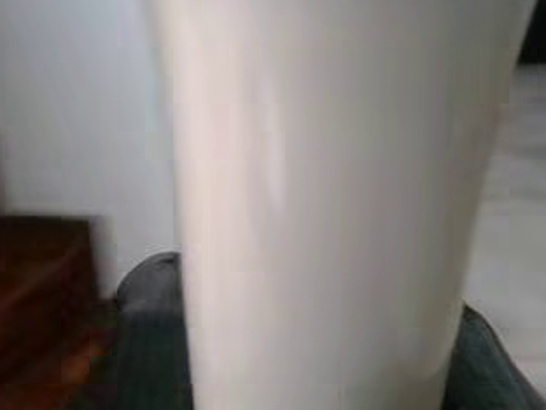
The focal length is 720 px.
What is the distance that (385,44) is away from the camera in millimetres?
57

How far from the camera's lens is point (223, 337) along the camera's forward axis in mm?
55

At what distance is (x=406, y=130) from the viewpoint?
0.059m

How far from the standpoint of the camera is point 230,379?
0.183 ft

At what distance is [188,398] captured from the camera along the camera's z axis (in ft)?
0.206

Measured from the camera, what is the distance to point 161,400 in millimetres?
62
